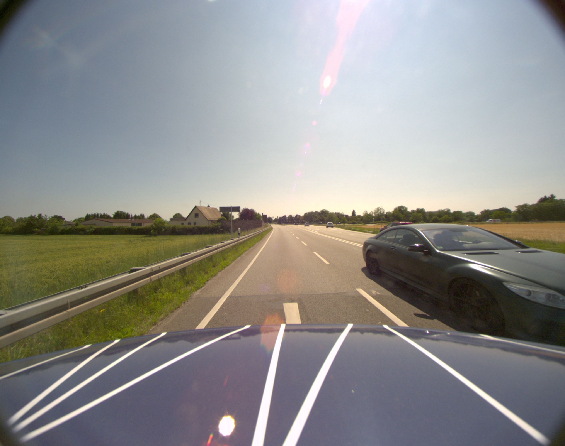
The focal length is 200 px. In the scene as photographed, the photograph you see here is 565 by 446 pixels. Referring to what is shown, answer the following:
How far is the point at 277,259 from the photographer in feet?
30.0

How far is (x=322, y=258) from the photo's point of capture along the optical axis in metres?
9.31

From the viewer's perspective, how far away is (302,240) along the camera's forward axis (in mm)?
18915

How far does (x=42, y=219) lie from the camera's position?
5528 cm

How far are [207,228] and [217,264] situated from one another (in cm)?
3720

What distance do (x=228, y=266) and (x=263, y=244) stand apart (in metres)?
8.43

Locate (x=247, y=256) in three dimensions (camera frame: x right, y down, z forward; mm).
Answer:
(-1857, 1623, 10322)

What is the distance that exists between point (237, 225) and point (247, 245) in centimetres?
2830

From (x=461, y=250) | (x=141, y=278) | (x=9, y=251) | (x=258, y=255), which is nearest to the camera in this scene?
(x=141, y=278)

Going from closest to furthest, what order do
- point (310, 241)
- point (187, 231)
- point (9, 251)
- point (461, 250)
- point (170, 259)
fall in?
point (461, 250)
point (170, 259)
point (310, 241)
point (9, 251)
point (187, 231)

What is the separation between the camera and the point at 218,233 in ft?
132

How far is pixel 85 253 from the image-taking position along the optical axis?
18.0 meters

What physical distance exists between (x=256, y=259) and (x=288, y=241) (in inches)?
369

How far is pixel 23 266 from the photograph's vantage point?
41.2ft

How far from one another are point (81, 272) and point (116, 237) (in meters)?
41.9

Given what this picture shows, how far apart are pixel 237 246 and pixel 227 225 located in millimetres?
31574

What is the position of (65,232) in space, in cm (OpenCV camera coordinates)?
(-5908, 191, 5374)

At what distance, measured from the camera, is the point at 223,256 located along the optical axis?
8.57 meters

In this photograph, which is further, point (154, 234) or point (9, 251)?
point (154, 234)

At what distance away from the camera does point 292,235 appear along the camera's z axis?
26.8m

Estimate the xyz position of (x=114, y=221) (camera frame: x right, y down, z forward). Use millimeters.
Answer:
(-51782, -1047, 60930)

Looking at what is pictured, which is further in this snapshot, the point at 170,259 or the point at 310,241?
the point at 310,241

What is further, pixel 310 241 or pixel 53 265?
pixel 310 241
